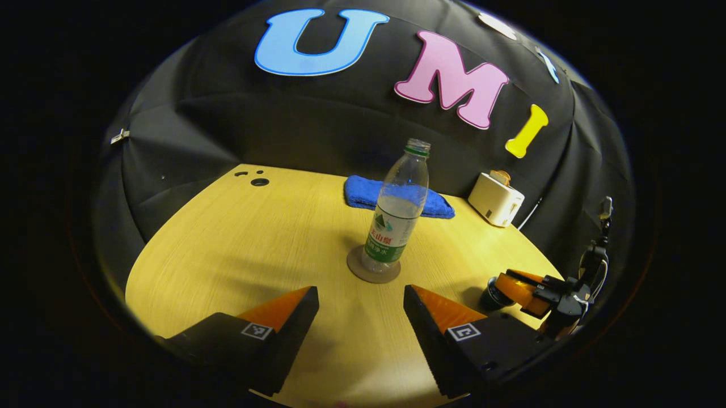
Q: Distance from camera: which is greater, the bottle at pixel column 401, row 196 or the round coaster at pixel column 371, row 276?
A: round coaster
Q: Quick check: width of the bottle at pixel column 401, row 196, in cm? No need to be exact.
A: 5
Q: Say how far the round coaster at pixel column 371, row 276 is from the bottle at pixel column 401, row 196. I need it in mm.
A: 146
